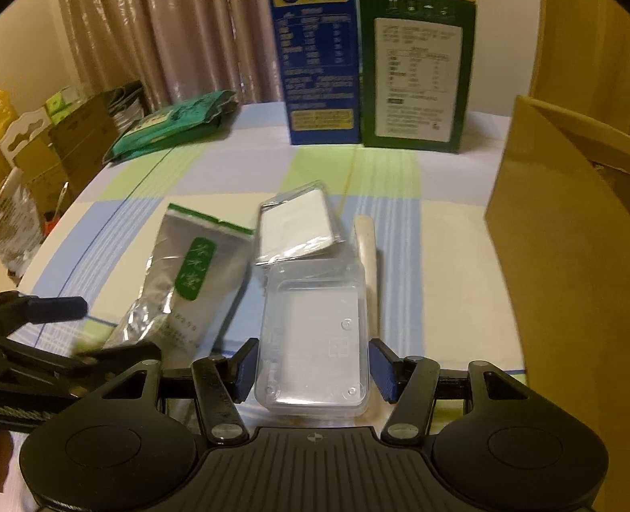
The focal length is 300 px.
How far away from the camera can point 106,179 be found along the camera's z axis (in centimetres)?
39.4

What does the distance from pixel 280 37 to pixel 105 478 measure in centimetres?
36.4

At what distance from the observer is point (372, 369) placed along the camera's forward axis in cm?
11.7

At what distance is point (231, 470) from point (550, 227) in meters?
0.194

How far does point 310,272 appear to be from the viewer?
15.6cm

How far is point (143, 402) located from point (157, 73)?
5.138 ft

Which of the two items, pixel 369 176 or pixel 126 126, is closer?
pixel 369 176

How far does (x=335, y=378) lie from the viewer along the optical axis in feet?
0.386

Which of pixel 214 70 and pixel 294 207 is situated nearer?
pixel 294 207

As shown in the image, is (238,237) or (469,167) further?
(469,167)

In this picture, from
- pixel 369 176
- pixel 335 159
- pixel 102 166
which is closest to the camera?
pixel 369 176

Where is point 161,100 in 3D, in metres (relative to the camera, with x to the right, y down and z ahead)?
(-0.746, -0.776, 1.197)

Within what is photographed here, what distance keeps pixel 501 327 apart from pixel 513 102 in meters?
0.533

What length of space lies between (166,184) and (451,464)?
15.72 inches

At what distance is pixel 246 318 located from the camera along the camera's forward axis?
0.692 ft

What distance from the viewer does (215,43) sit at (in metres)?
1.030

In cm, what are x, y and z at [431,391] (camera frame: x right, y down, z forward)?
(3.2, 3.7, 7.2)

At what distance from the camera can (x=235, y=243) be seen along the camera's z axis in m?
0.234

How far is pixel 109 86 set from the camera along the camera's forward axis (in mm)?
1203

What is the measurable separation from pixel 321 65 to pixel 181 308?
0.940ft

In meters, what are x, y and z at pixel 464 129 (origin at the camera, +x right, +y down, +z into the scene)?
(0.224, -0.193, 0.383)

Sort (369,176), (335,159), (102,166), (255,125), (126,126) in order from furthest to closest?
1. (126,126)
2. (102,166)
3. (255,125)
4. (335,159)
5. (369,176)

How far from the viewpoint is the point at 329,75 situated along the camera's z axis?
297 millimetres
